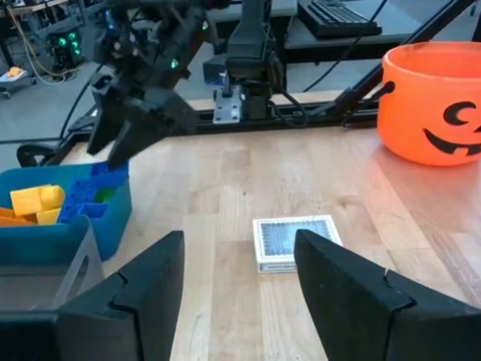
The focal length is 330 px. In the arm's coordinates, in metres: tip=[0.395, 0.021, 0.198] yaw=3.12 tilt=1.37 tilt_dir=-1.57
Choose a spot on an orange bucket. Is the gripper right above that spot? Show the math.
Orange bucket: at (448, 108)
Going straight down, the gripper lands: below the picture
Error right in the picture ≈ 0.276 m
Error up in the picture ≈ 0.300 m
Picture right, in the arm's axes = (cos(yaw), sin(yaw)) = (cos(3.12), sin(3.12)) = (-1.000, 0.022)
Picture up, in the arm's axes = (-sin(yaw), cos(yaw)) = (-0.022, -1.000)
Move = error right * picture right + error up * picture up = 0.276 * (-1.000, 0.022) + 0.300 * (-0.022, -1.000) = (-0.283, -0.294) m
Goal = tip + move = (0.395, 0.021) + (-0.283, -0.294) = (0.112, -0.273) m
Length of the move = sqrt((-0.283)^2 + (-0.294)^2) = 0.408 m
Lined up (within 0.02 m)? 0.408 >= 0.02, so no
